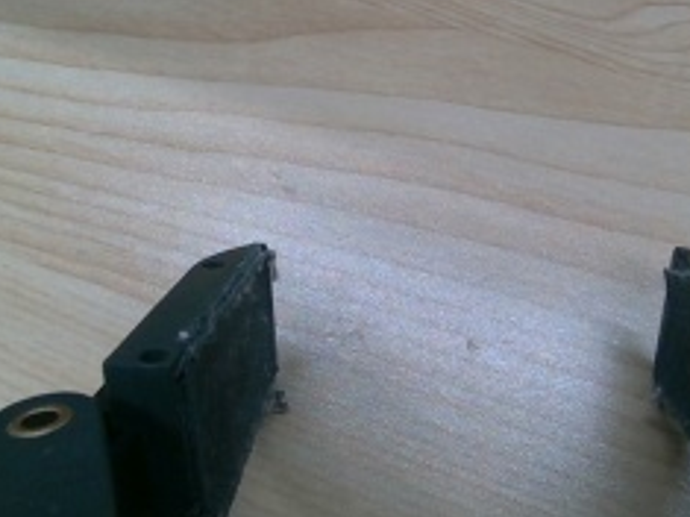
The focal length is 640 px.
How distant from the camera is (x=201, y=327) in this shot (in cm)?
7.3

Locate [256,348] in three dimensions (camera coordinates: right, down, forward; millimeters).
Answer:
(-11, 12, 87)

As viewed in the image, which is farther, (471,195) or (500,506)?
(471,195)

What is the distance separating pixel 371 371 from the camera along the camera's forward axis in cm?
10.6

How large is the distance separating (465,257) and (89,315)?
0.219 ft

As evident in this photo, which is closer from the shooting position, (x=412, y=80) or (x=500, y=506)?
(x=500, y=506)

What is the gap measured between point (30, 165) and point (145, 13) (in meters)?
0.05

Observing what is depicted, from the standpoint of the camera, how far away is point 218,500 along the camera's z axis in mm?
73

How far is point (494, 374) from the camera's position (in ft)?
0.34

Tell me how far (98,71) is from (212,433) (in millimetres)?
103

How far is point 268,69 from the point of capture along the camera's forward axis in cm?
14.2

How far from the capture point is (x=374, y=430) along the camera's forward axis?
10.1 centimetres

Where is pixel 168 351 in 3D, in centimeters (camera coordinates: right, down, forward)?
(-1.8, 1.0, 6.8)

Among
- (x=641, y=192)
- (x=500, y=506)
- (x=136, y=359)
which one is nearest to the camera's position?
(x=136, y=359)

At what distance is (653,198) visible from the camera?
117 mm

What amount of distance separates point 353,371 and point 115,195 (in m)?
0.06

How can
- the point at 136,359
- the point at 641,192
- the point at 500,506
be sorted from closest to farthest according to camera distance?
the point at 136,359 < the point at 500,506 < the point at 641,192

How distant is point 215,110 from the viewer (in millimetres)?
138

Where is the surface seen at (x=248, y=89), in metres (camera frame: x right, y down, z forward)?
(-0.020, -0.036, 0.140)

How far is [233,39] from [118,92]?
2.7cm

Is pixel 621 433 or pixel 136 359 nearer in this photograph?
pixel 136 359

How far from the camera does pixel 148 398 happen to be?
66 mm
